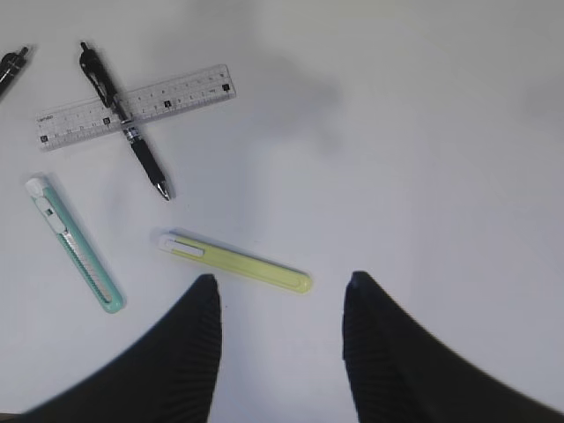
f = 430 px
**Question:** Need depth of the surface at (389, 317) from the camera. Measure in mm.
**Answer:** Approx. 92 mm.

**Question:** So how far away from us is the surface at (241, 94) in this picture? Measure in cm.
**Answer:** Approx. 36.1 cm.

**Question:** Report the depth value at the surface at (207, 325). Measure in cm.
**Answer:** Approx. 9.9 cm.

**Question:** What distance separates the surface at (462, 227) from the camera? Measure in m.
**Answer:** Approx. 0.358 m.

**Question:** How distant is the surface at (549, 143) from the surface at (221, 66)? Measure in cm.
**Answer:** Approx. 27.7 cm.

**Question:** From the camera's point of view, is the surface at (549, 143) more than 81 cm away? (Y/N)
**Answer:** N.

